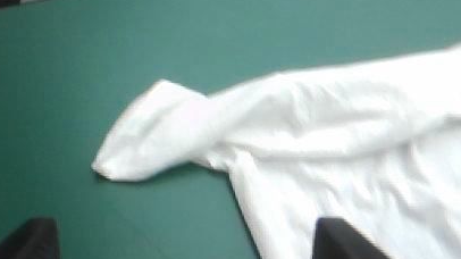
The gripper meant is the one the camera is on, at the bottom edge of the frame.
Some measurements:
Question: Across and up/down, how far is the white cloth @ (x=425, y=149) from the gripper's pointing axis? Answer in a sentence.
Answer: The gripper should go 200 mm right and 125 mm down.

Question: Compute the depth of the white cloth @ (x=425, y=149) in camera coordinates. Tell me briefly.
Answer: Estimated at 468 mm.

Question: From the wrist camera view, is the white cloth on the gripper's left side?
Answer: No.

